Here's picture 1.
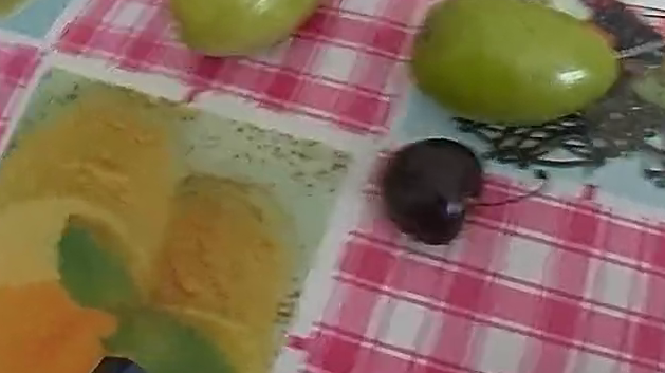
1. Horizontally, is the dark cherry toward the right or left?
right
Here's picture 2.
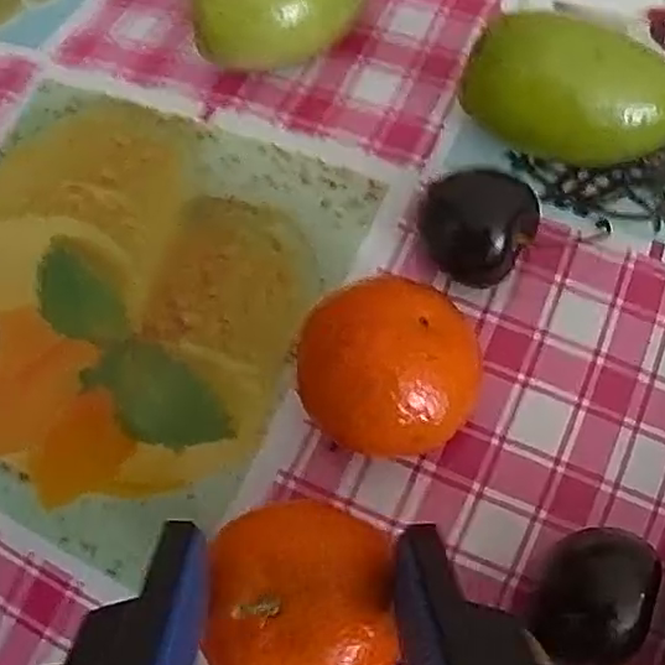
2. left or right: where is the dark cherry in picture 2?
right
